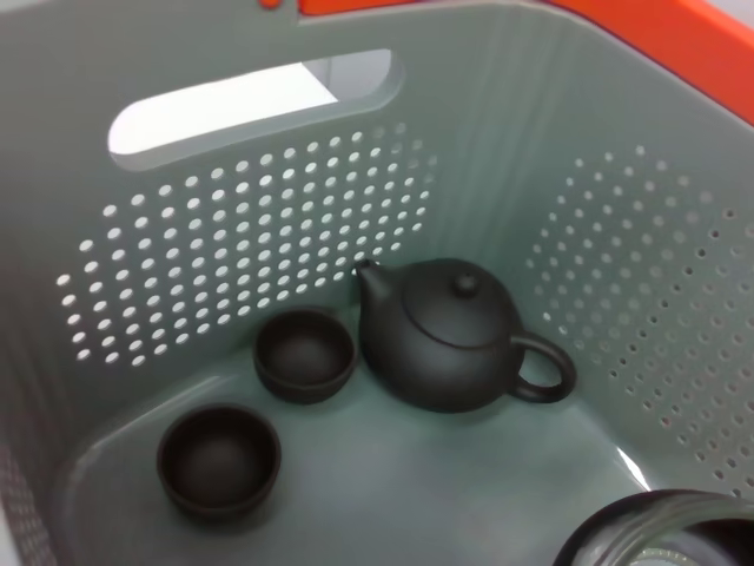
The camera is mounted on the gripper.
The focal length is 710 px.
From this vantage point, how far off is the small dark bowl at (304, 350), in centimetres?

34.3 centimetres

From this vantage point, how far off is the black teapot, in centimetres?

32.1 centimetres

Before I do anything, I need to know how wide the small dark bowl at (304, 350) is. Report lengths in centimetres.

4.8 centimetres

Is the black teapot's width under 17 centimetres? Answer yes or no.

yes

